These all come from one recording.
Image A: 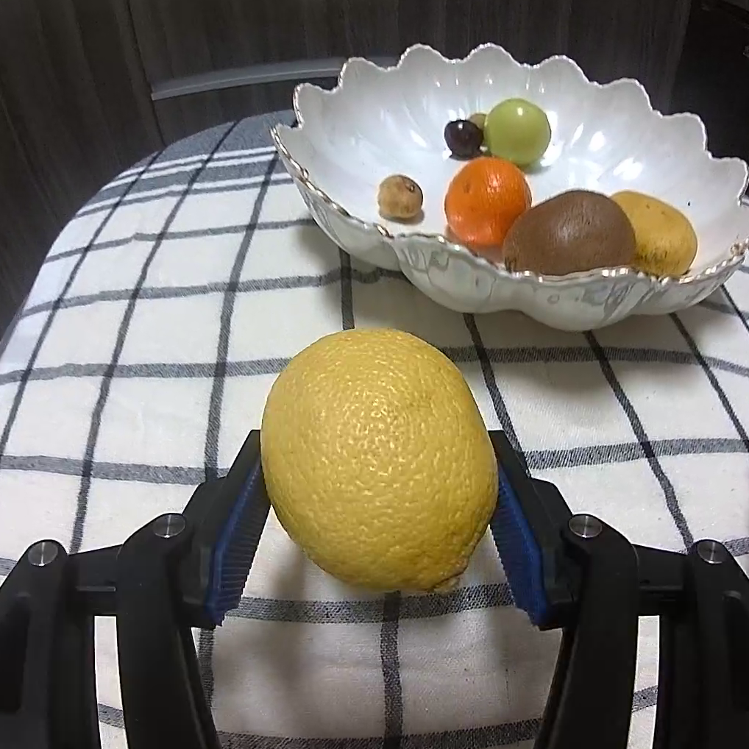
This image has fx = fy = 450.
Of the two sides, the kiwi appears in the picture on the right.
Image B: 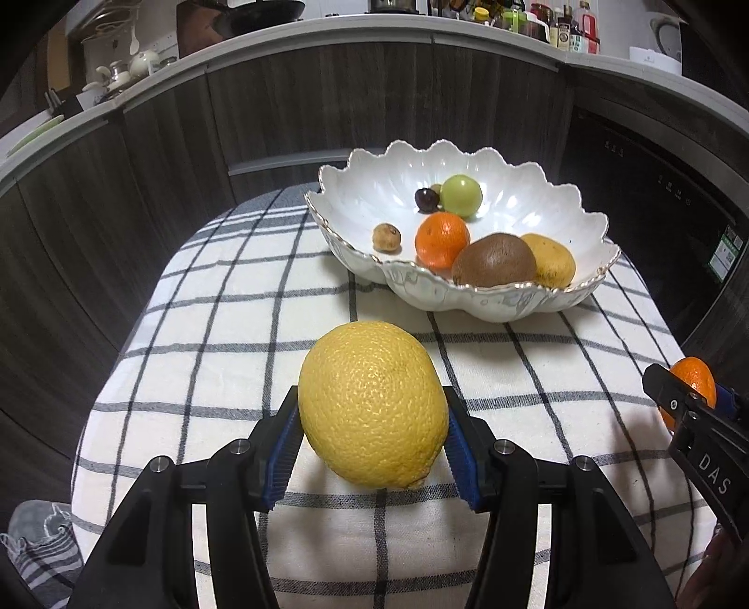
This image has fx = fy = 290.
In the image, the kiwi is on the right.
